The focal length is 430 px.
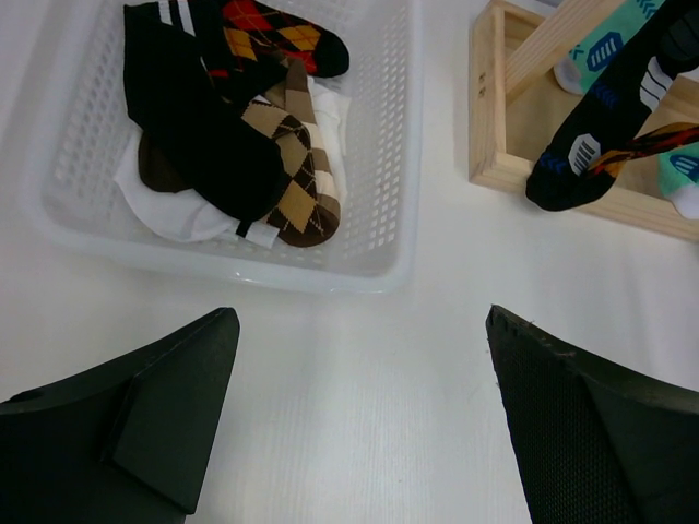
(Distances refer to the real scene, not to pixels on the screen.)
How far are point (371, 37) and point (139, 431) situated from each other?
0.462m

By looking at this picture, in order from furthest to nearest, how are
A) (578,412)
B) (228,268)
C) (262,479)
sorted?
(262,479) > (228,268) > (578,412)

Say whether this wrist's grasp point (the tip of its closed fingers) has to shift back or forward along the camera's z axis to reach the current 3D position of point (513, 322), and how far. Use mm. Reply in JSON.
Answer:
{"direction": "back", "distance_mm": 24}

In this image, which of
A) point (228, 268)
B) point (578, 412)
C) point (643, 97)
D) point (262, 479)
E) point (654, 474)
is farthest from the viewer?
point (643, 97)

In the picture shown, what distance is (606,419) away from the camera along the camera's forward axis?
7.6cm

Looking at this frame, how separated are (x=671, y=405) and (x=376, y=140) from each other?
36.7 cm

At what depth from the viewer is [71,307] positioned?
336 millimetres

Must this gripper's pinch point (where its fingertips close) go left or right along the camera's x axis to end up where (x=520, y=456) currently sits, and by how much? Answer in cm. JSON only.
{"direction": "right", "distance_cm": 4.6}

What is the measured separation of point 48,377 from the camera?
0.319 m

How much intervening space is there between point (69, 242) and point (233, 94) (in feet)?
0.663

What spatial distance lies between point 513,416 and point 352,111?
0.390 m

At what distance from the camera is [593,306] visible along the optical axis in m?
0.511

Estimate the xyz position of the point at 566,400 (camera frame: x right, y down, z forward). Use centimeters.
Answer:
(4.5, 3.0, 9.1)

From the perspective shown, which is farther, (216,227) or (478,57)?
(478,57)

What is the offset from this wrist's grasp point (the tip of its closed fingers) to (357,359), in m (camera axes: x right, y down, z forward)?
(0.001, 0.072, 0.251)

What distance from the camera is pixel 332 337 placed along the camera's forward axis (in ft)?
1.306

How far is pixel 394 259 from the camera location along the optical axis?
12.91 inches

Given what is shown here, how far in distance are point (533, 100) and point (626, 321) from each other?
308 mm

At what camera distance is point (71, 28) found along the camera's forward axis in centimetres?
28.9

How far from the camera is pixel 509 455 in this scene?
1.393 feet

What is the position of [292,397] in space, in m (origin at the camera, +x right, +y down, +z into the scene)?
(-0.055, 0.118, 0.372)

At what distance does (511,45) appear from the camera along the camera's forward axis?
57.7 centimetres

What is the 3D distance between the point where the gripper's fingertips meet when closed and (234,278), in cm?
15.8

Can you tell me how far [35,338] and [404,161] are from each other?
0.321 m

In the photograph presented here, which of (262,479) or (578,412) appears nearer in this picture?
(578,412)

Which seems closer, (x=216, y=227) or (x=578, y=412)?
(x=578, y=412)

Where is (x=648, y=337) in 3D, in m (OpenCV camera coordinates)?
(0.366, 0.094, 0.527)
